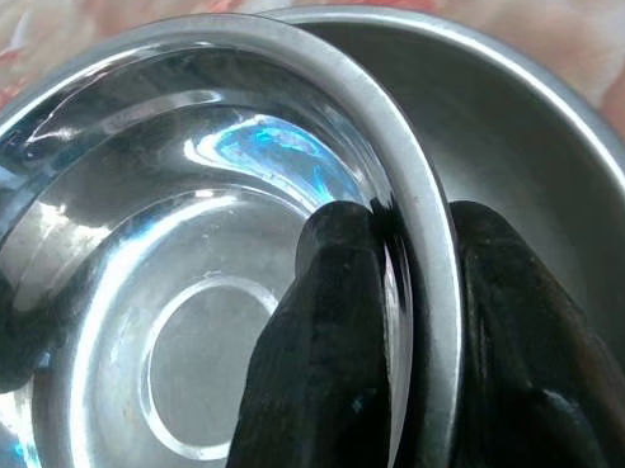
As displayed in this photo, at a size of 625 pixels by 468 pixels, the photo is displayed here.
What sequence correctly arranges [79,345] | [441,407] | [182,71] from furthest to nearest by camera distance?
[79,345], [182,71], [441,407]

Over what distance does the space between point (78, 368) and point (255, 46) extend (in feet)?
0.326

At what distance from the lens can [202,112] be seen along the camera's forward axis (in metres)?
0.128

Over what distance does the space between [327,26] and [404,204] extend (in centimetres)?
13.1

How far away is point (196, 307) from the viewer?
0.136 m

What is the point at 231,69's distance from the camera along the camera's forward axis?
0.110 meters

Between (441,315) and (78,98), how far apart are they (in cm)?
10.2

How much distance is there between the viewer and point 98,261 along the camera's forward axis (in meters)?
0.148

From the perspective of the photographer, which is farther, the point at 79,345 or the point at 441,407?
the point at 79,345

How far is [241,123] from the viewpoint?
4.95 inches

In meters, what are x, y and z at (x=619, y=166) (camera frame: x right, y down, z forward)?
(0.067, -0.015, 0.108)

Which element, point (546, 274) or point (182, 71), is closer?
point (546, 274)

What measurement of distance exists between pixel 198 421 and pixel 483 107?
0.362 ft

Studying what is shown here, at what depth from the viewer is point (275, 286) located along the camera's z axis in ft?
0.422

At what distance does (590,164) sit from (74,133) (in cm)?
12.4

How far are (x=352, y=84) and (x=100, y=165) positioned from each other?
0.082 metres

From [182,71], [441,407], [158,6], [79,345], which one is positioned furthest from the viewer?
[158,6]

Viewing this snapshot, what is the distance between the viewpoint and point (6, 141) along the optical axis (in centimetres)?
12.7

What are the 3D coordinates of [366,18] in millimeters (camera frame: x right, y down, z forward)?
(18, -73, 172)

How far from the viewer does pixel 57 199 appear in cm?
14.1

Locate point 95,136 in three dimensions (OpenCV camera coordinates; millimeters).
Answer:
(-55, -25, 134)

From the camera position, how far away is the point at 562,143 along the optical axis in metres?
0.121

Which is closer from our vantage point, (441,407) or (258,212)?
(441,407)
